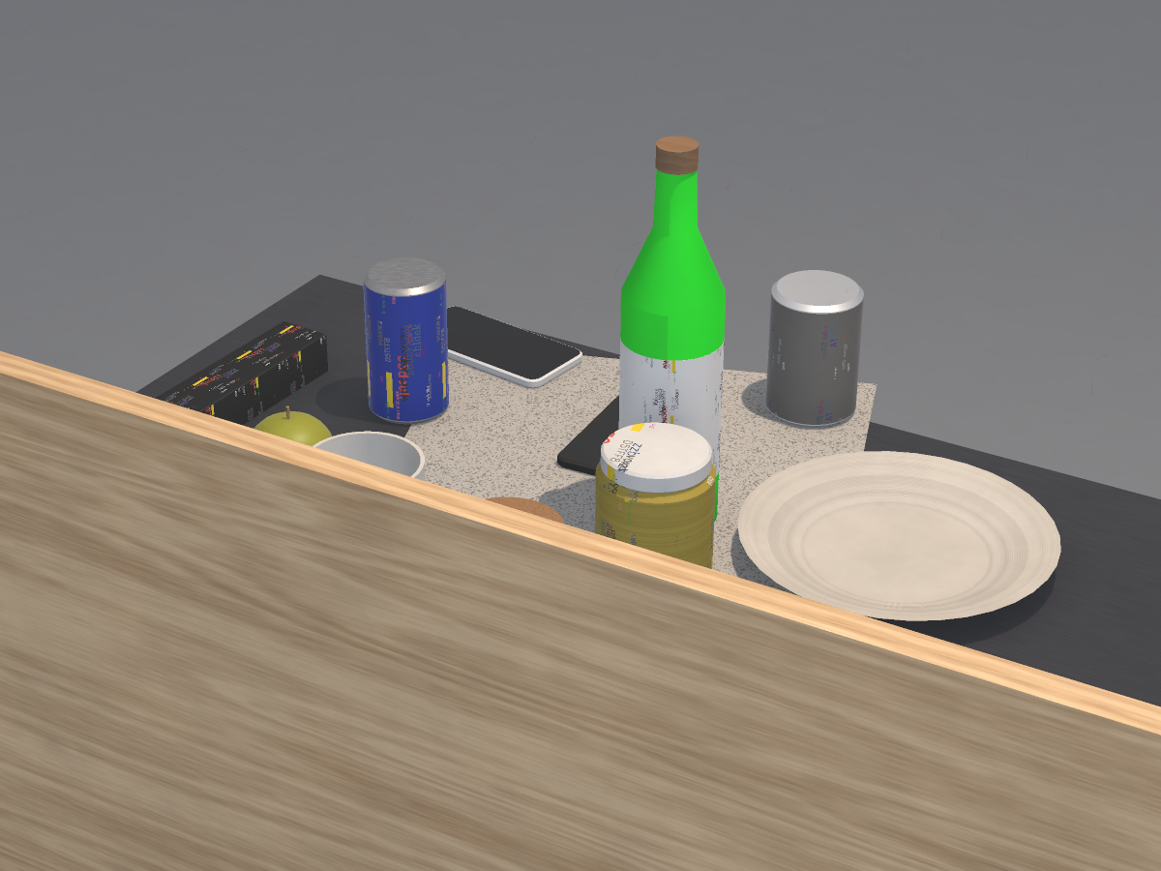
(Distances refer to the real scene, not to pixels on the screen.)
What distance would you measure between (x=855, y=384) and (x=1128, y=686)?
1.327 feet

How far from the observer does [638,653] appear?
1150 millimetres

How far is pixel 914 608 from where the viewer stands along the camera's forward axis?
165.7 cm

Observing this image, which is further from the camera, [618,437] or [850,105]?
[850,105]

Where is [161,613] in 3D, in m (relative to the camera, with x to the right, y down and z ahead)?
(-0.236, 0.100, 1.320)

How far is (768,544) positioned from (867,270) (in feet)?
6.570

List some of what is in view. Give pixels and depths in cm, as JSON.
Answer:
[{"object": "plate", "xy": [899, 535], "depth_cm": 175.1}]

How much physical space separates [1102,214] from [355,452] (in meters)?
2.408

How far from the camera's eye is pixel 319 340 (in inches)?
77.21

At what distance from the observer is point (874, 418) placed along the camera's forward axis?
3.253 m

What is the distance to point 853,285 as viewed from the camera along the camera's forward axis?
1.880 metres

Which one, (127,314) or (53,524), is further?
(127,314)

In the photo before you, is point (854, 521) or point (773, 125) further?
point (773, 125)

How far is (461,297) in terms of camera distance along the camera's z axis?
357.9 cm

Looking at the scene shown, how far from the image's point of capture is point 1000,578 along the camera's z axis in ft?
5.551

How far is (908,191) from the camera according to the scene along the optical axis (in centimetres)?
394.0

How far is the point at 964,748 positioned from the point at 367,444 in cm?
73.2

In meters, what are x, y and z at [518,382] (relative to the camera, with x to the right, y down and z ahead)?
(-0.052, -0.044, 1.962)
